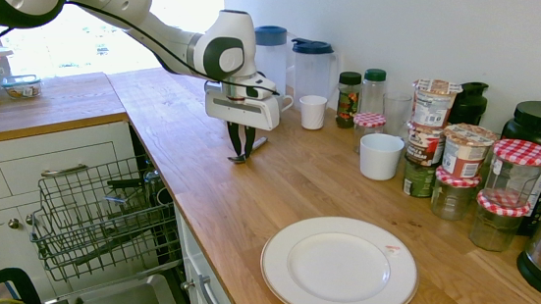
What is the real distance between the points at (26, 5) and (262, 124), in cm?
53.8
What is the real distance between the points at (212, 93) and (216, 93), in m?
0.013
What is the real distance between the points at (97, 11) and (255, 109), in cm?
39.8
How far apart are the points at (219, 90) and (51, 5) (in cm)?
49.8
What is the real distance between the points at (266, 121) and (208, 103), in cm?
17.4
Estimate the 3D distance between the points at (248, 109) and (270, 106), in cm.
6.2
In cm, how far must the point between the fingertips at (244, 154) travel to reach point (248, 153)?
2.8
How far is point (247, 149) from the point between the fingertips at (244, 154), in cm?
3.3
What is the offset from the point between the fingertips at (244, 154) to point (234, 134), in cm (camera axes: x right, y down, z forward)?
-2.5, -4.7, -3.1
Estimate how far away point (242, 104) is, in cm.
89.8
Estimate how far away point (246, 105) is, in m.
0.892
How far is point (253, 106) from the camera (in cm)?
88.2
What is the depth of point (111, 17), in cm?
56.8
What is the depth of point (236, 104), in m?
0.908
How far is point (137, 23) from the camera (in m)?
0.599
